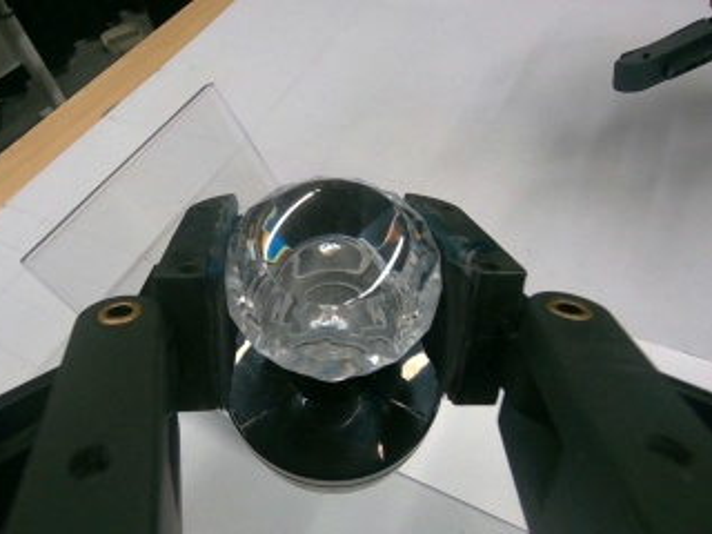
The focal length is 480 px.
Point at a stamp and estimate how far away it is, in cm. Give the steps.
Location: (330, 281)
Endpoints: (333, 179), (333, 490)
Apparent span = 490 − 179 = 311 px
Actual span ≈ 6.4 cm
Depth = focal length × actual span / apparent span = 480 × 6.4 / 311 = 9.9 cm
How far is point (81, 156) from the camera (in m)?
0.40
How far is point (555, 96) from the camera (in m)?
0.35
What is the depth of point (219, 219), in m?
0.10
